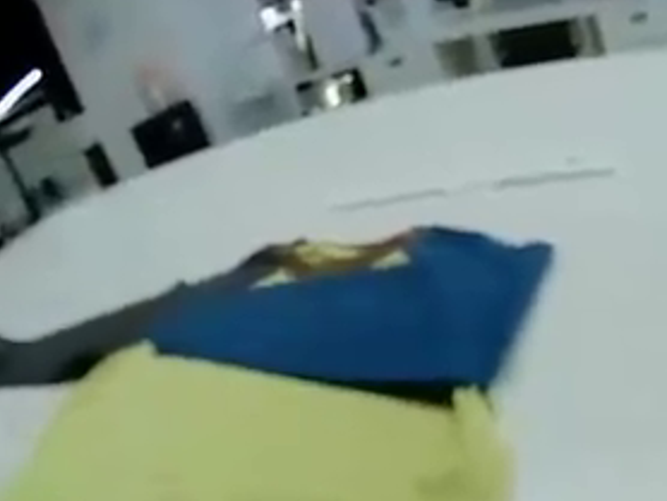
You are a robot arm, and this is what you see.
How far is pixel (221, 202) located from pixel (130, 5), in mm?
They're about 2511mm apart.

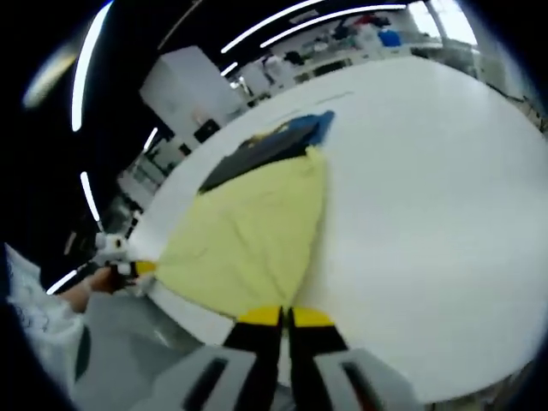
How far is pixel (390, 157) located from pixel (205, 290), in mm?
They're about 281mm apart.

